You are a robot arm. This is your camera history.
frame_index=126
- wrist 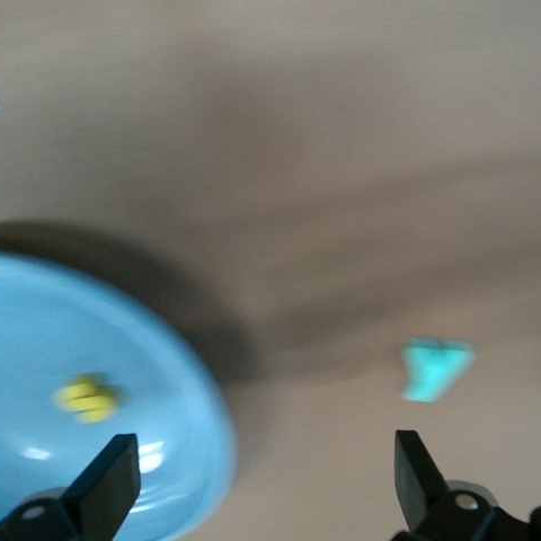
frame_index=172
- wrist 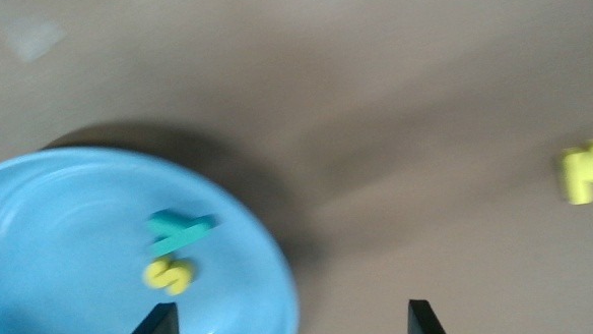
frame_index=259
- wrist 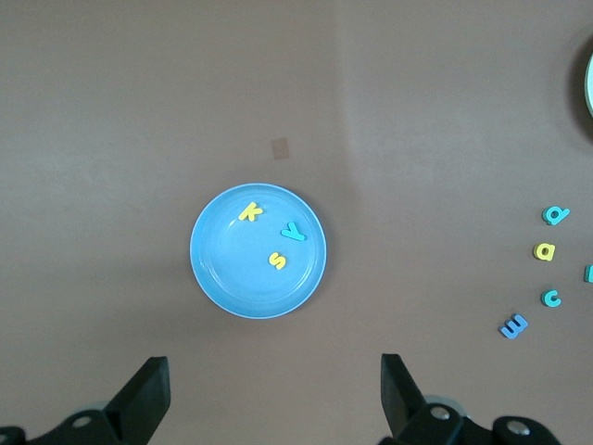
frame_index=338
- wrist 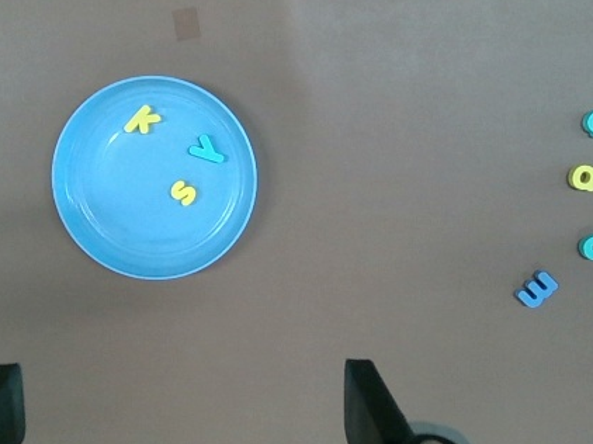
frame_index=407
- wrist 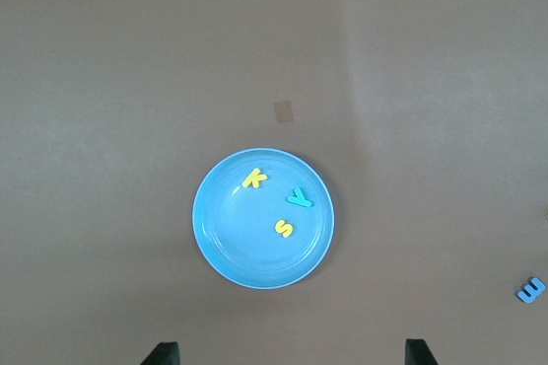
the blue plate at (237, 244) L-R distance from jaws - Left: 10.8 centimeters
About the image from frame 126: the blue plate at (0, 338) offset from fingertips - Left: 12.9 centimeters, up: 2.9 centimeters and forward: 4.2 centimeters
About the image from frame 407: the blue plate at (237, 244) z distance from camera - 55.3 centimeters
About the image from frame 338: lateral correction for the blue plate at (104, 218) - Left: 10.7 centimeters
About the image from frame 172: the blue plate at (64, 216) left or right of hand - Left
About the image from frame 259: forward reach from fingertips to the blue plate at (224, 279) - 37.3 centimeters
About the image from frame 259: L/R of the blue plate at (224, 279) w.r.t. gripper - Left
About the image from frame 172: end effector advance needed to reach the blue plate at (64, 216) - 5.2 centimeters
